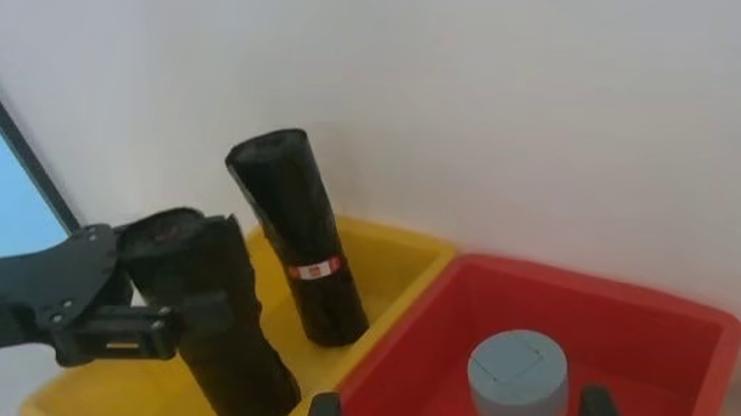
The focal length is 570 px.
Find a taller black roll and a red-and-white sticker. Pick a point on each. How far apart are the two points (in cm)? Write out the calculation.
Taller black roll: pixel (272, 167), depth ≈ 33.5 cm
Red-and-white sticker: pixel (320, 268), depth ≈ 38.6 cm
Offset in the image plane ≈ 6.2 cm
Depth offset = 38.6 - 33.5 = 5.1 cm
Distance = √(offset in the image plane² + depth offset²) = √(6.2² + 5.1²) = 8.0 cm
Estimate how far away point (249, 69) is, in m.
0.406
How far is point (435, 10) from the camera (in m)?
0.301
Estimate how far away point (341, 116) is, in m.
0.390
